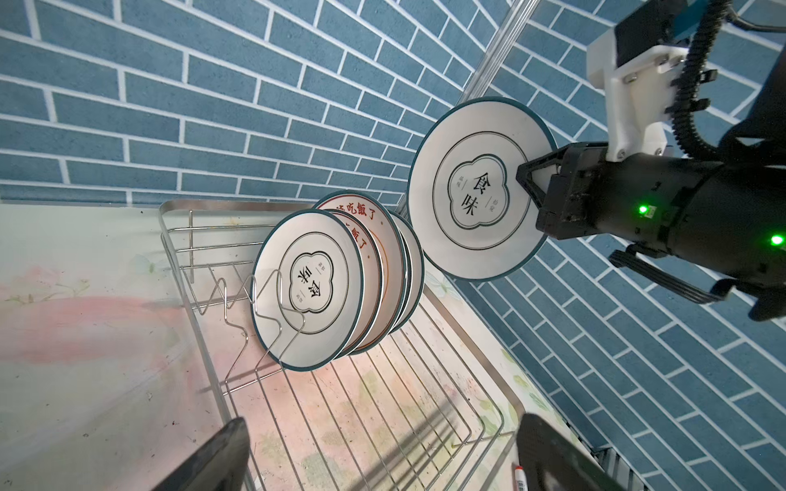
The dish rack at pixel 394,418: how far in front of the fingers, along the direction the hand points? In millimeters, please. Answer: 196 mm
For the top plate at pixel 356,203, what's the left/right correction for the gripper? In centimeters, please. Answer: left by 3.0 cm
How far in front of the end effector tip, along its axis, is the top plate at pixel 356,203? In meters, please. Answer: 0.295 m
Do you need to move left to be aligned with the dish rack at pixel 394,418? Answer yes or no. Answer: no
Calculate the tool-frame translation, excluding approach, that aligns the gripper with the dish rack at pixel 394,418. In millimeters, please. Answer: right by 20 mm / down by 261 mm
